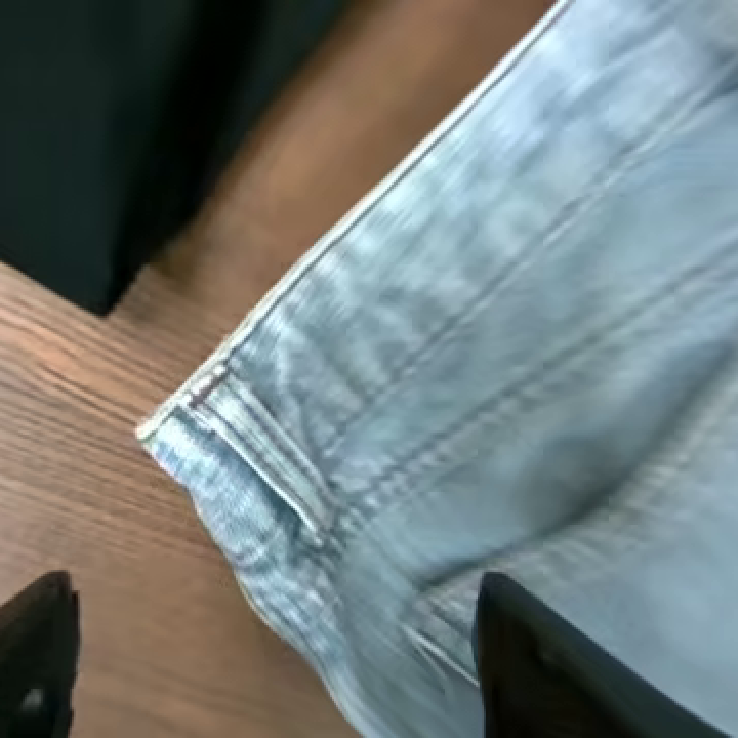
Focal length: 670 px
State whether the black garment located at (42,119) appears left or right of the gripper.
left
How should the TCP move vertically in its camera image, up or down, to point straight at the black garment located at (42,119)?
up
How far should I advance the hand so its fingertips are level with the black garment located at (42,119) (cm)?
6.7 cm
